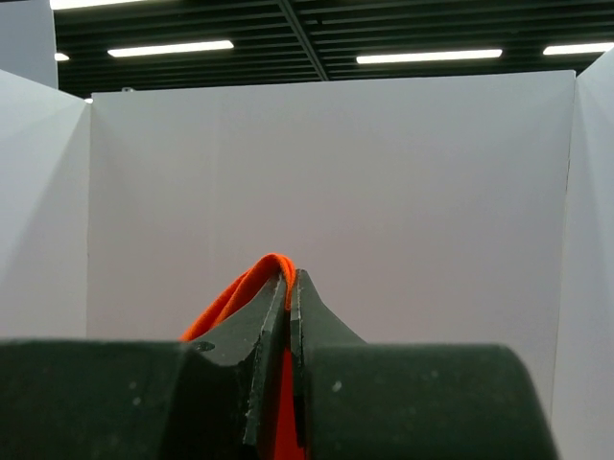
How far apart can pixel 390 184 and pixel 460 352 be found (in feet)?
2.851

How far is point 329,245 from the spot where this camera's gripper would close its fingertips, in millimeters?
770

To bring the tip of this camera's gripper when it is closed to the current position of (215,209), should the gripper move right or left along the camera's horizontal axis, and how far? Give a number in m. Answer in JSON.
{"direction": "left", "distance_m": 0.234}

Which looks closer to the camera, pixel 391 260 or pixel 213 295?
pixel 391 260

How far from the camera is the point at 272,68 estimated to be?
3329 mm

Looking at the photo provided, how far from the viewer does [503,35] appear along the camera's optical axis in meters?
2.675

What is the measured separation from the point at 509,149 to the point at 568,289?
315mm

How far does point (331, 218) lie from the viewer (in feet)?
2.993

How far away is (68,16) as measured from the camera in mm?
2696

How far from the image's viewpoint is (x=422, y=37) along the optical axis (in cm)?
274.4

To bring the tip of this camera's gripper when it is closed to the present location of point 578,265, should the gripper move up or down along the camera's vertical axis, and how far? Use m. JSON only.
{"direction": "down", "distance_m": 0.043}

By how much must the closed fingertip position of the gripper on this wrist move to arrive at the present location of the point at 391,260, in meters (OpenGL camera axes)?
(0.204, -0.041, -0.732)

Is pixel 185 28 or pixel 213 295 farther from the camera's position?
pixel 185 28

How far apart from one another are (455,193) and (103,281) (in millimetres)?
969

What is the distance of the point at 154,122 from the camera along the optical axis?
39.76 inches

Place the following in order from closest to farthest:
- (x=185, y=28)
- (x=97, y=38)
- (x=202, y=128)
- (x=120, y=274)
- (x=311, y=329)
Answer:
(x=311, y=329)
(x=202, y=128)
(x=120, y=274)
(x=185, y=28)
(x=97, y=38)

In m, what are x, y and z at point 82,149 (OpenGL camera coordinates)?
(-0.624, 0.238, -1.031)

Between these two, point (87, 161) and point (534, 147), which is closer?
point (534, 147)

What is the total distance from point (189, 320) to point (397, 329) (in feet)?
1.801

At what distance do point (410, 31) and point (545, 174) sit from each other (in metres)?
2.319

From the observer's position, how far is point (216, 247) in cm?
98.8

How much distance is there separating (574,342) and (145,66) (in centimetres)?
378.9

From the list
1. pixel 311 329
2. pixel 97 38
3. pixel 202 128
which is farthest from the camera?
pixel 97 38

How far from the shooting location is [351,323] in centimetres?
91.4

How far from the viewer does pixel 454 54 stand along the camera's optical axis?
9.511ft

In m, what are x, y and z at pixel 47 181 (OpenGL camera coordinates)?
(-0.655, 0.136, -0.937)

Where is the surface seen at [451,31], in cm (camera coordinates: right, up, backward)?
(102.6, 145.8, -265.0)
